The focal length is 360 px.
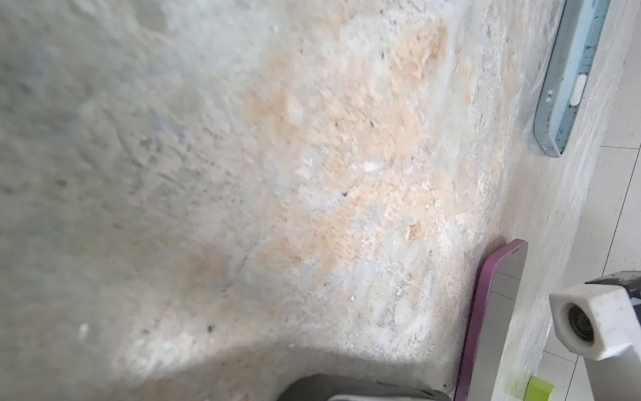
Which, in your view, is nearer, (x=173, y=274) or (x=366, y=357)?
(x=173, y=274)

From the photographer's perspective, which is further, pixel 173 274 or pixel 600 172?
pixel 600 172

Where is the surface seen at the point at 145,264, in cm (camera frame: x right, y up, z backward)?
(-3.2, -1.1, -6.7)

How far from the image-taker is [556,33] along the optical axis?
0.808 ft

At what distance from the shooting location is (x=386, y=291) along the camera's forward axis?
0.444ft

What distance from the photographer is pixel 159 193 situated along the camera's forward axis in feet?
0.220

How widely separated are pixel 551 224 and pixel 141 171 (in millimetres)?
413

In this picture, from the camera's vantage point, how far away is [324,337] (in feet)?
0.363

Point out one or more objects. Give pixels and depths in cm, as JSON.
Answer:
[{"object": "purple-edged phone", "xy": [491, 318], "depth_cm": 22.6}, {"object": "light blue case", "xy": [581, 34], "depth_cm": 24.9}]

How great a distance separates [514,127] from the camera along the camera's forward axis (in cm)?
21.6

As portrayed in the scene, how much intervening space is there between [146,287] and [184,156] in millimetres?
24

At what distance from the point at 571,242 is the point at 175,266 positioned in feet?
2.066

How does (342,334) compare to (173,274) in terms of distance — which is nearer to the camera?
(173,274)

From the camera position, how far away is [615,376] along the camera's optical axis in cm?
16.9

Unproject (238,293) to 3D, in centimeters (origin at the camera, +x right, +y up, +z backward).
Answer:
(-1.9, -2.1, -8.3)

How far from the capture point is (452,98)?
14.8cm

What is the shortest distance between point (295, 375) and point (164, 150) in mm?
70

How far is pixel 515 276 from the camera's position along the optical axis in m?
0.248
